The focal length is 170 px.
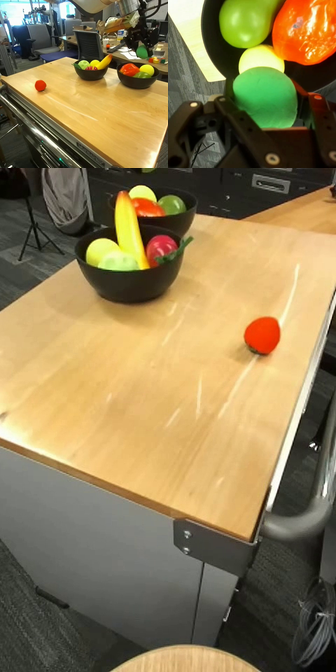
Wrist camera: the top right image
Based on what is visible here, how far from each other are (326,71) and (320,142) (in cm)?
15.7

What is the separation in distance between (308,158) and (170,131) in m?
0.069

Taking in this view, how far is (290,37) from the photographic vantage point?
0.174 metres

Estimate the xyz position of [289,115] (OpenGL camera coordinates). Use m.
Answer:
(0.028, -0.024, -0.134)

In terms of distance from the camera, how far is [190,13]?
0.254 meters

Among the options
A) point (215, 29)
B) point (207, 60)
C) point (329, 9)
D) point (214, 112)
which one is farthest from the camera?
point (207, 60)

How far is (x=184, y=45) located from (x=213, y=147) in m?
1.363

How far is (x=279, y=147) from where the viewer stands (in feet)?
0.274

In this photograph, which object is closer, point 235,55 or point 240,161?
point 240,161

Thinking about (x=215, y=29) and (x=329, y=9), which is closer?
(x=329, y=9)

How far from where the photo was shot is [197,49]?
0.293 metres

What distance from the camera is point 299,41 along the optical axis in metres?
0.173

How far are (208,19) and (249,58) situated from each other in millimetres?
67

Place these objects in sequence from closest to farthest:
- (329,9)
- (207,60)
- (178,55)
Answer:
(329,9) → (207,60) → (178,55)

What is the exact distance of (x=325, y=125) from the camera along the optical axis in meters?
0.091

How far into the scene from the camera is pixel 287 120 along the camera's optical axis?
5.30 inches

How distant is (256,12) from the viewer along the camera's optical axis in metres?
0.184

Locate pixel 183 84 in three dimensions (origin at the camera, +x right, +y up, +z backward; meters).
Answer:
(-0.598, -0.007, -1.447)

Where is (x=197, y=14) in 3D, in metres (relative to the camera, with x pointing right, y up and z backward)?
(-0.083, 0.106, -0.255)

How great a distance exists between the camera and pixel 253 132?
8.3 cm

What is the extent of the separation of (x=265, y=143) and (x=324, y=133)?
0.098 feet

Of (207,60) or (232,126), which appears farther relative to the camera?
(207,60)

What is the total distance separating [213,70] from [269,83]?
8.04 inches
